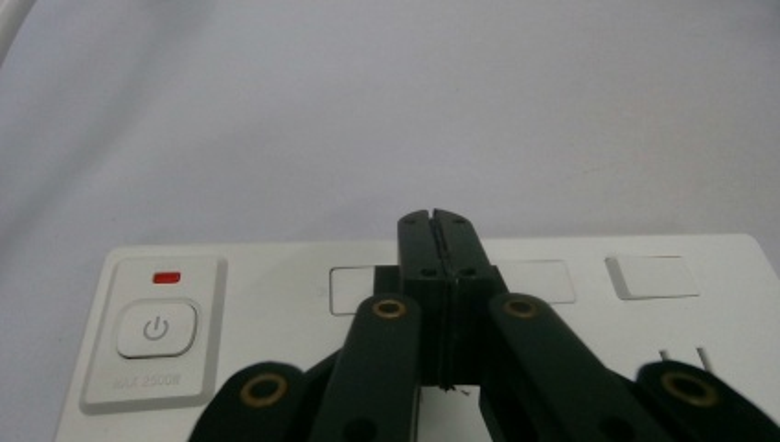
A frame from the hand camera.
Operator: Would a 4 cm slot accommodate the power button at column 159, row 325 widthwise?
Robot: yes
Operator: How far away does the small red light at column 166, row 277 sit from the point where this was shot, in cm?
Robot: around 10.6 cm
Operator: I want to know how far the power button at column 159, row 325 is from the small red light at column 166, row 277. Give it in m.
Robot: around 0.013 m
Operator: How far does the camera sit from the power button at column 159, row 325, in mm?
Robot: around 100 mm
